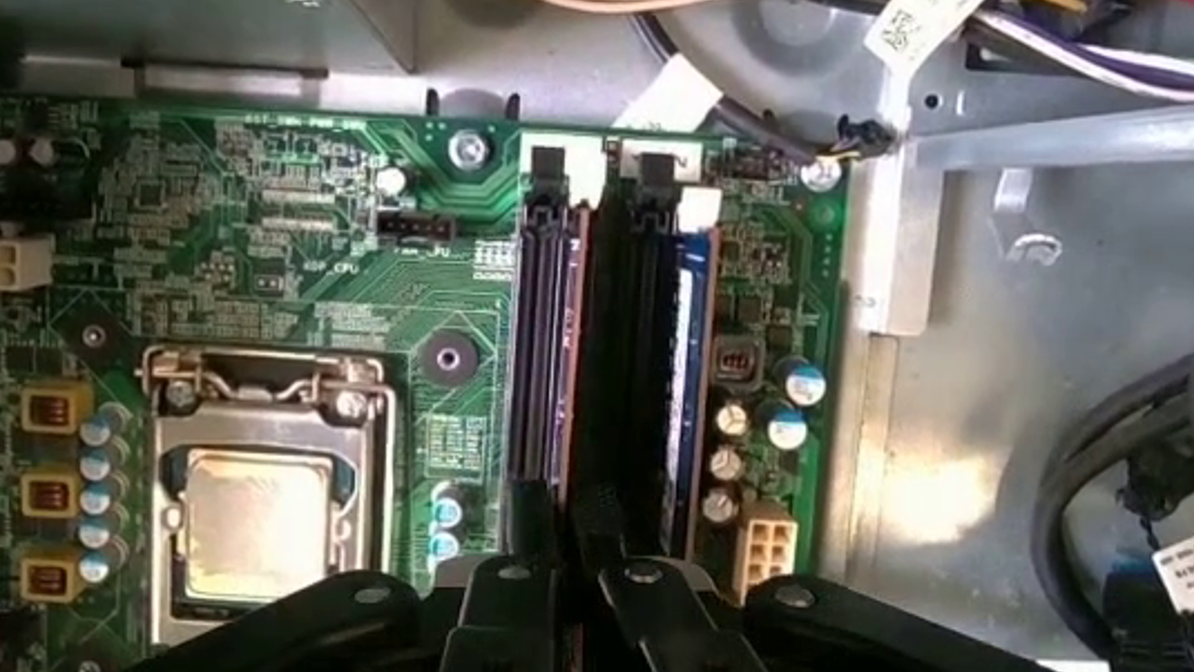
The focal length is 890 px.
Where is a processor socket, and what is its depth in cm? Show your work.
Pixel: (271, 461)
Edge pixels: (153, 497), (392, 490)
Size in pixels = √((392 − 153)² + (497 − 490)²) = 239 px
Real size ≈ 5.0 cm
Depth = focal length × real size ÷ size in pixels = 890 × 5.0 ÷ 239 = 18.6 cm
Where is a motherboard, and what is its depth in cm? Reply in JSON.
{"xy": [150, 365], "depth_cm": 18.1}
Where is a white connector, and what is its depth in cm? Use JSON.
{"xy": [12, 264], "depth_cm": 17.4}
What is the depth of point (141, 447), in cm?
18.5
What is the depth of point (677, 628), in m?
0.10
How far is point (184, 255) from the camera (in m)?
0.18
